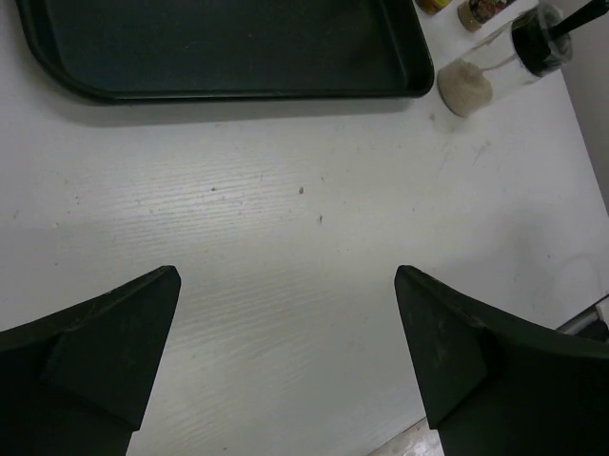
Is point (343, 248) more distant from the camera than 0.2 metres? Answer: Yes
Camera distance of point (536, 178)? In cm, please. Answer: Roughly 48.9 centimetres
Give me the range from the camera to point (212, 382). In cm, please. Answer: Roughly 23.0 centimetres
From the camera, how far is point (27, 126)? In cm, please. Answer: Roughly 20.6 centimetres
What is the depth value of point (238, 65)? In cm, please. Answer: Roughly 28.3 centimetres
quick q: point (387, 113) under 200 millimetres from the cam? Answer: No
